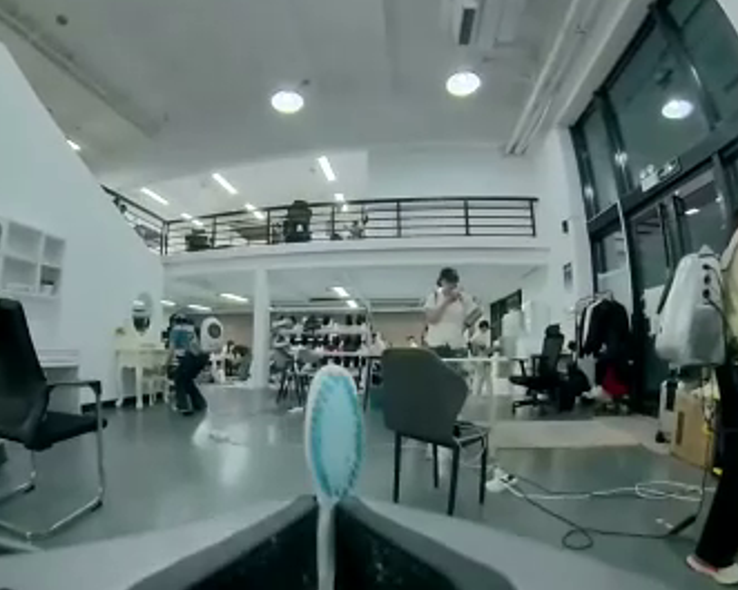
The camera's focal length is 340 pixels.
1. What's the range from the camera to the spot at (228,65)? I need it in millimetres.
The camera is 5229 mm from the spot at (228,65).
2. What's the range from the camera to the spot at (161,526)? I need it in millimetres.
The camera is 1089 mm from the spot at (161,526).
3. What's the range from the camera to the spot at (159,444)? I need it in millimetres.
The camera is 2221 mm from the spot at (159,444).
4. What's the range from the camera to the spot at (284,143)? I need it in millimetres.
The camera is 7154 mm from the spot at (284,143).
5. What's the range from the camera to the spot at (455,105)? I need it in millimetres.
The camera is 6126 mm from the spot at (455,105).
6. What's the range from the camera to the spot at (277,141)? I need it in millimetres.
The camera is 7096 mm from the spot at (277,141).
